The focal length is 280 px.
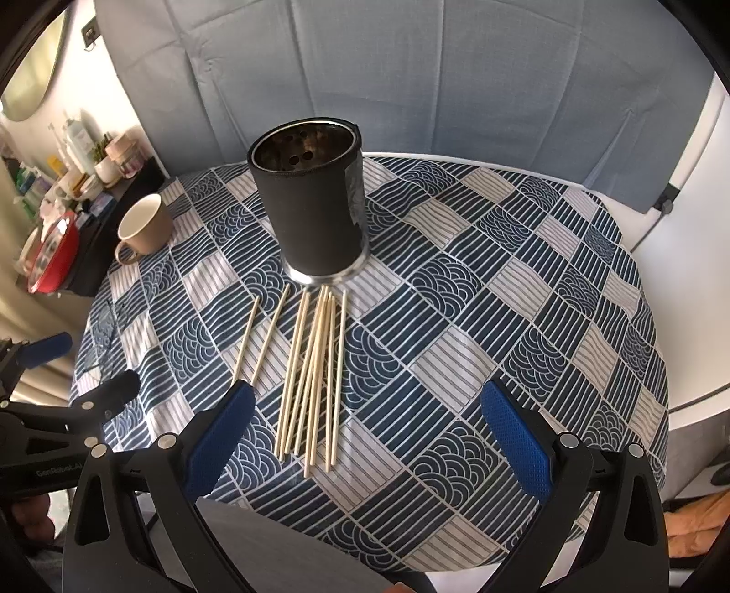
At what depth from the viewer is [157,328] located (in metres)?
0.326

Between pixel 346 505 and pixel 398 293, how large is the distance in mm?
244

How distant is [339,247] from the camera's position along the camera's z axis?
11.96 inches

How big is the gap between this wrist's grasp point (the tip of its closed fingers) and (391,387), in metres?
0.163

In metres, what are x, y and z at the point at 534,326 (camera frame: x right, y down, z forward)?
(0.212, 0.029, 0.301)

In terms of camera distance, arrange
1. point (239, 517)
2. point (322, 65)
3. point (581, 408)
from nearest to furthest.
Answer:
1. point (239, 517)
2. point (581, 408)
3. point (322, 65)

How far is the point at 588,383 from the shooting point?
0.255m

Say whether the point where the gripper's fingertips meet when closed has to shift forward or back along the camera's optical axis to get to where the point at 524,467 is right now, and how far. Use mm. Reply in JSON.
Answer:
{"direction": "back", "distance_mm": 63}

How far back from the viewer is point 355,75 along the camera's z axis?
29.1cm

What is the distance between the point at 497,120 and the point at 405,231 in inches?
9.13

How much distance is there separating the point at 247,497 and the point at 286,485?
0.050 meters

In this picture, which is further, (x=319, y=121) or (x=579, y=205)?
(x=579, y=205)

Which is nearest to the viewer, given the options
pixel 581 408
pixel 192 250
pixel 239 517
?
pixel 239 517

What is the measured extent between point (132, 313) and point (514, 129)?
66.8cm

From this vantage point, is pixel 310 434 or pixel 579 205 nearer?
pixel 310 434

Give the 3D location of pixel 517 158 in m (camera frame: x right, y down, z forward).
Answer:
(0.256, -0.240, 0.374)

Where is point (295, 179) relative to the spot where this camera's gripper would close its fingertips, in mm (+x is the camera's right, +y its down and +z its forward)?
(-57, -138, 82)

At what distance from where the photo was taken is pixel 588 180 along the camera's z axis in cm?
36.7

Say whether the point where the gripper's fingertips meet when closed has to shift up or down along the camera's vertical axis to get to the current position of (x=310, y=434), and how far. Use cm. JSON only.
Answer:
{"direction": "down", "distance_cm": 9.6}

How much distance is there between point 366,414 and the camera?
268mm

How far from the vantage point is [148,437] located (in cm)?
25.2

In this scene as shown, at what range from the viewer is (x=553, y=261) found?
346 millimetres

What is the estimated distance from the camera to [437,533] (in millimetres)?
198

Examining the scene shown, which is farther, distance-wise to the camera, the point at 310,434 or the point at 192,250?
the point at 192,250

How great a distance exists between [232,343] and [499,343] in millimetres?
319

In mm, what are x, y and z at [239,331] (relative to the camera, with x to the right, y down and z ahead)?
(-154, 36, 323)

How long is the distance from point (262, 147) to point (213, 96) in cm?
24.0
